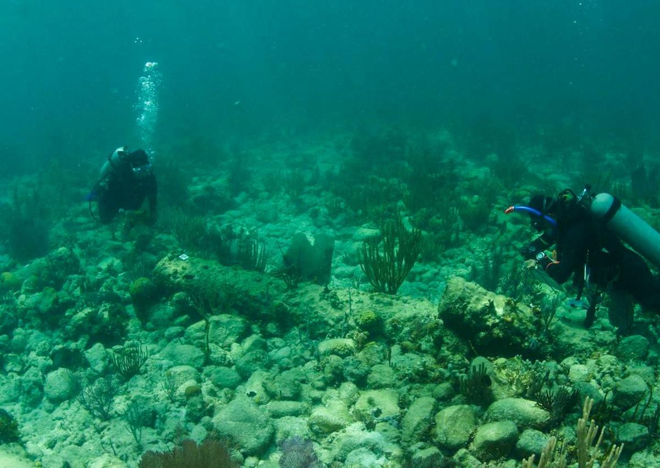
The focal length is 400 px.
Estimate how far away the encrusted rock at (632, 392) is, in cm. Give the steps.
Edges: (613, 401), (647, 384)
Physical size ≈ 31.6 cm
Apparent size = sqrt((647 - 613)^2 + (401 - 384)^2) = 38 px
Depth = focal length * physical size / apparent size = 400 * 31.6 / 38 = 332.6 cm
